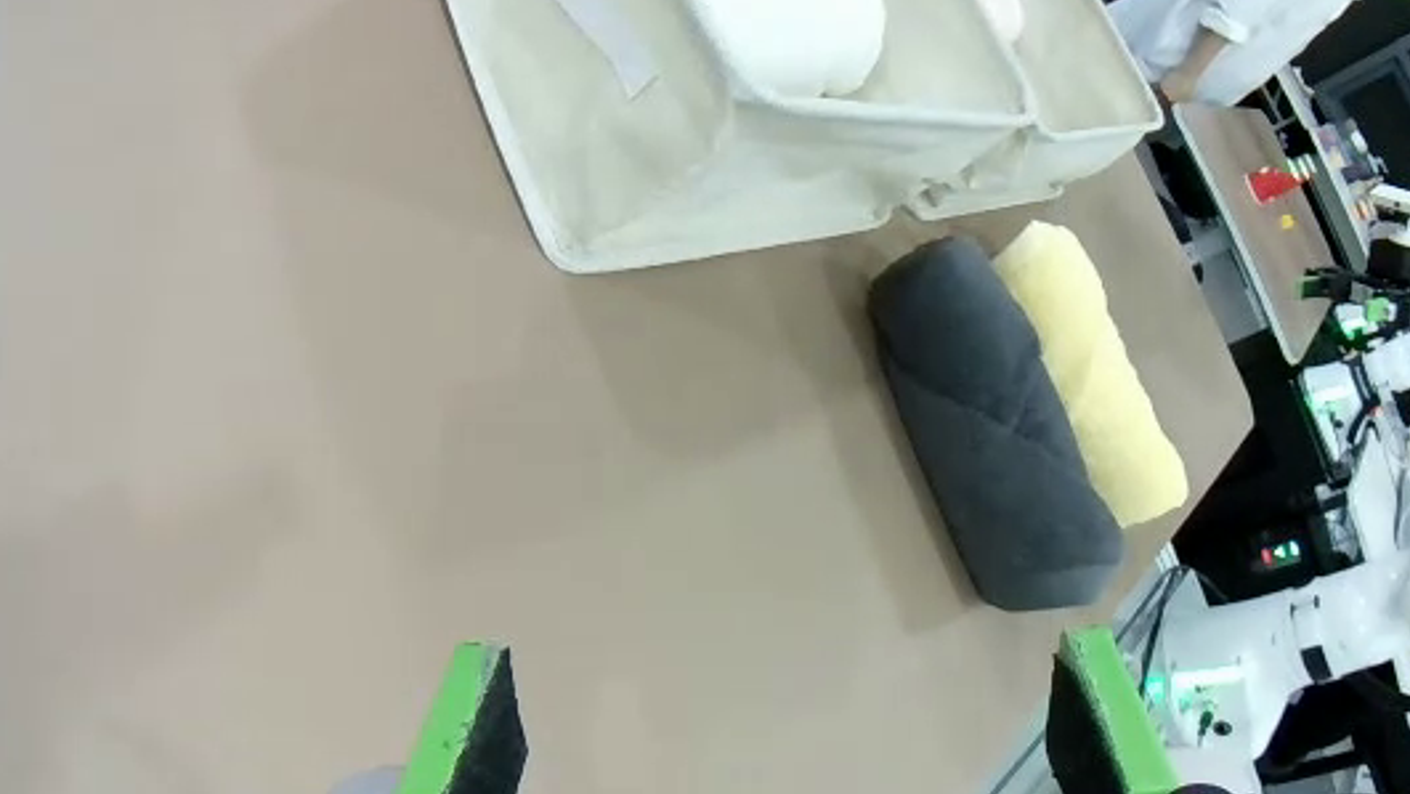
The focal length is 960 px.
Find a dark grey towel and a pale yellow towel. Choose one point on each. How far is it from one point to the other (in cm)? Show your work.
Dark grey towel: at (981, 412), depth ≈ 51.5 cm
Pale yellow towel: at (1047, 272), depth ≈ 64.0 cm
Gap in the image plane ≈ 12.1 cm
Depth gap = 64.0 - 51.5 = 12.5 cm
Straight-line distance = √(gap in the image plane² + depth gap²) = √(12.1² + 12.5²) = 17.4 cm
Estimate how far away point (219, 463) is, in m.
0.292
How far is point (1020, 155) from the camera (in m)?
0.616
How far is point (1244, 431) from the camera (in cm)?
102.7
